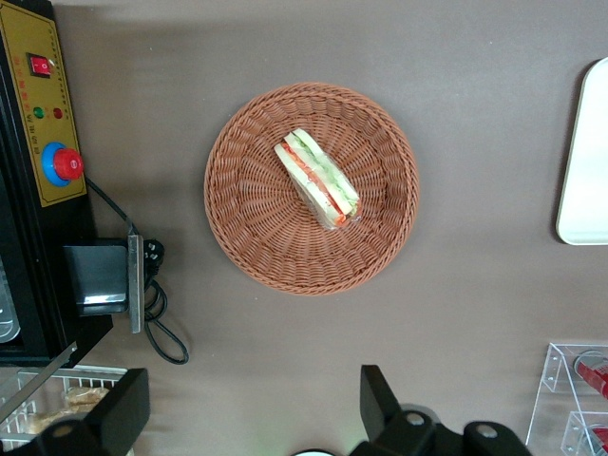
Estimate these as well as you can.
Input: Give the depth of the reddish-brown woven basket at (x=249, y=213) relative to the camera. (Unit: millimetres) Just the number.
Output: 553
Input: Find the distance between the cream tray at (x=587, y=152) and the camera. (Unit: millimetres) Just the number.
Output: 524
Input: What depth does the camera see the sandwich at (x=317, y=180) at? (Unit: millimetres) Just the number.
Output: 454
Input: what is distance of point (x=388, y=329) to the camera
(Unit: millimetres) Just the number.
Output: 618
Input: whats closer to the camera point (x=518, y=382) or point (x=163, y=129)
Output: point (x=163, y=129)
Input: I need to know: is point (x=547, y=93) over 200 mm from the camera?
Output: Yep
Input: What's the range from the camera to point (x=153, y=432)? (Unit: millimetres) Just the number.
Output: 693
